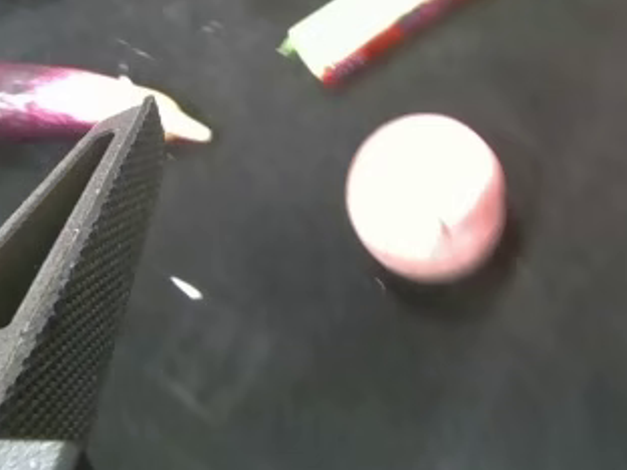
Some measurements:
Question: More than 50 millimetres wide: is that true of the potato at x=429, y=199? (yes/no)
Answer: Yes.

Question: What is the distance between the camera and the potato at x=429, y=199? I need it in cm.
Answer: I'd estimate 26.6 centimetres.

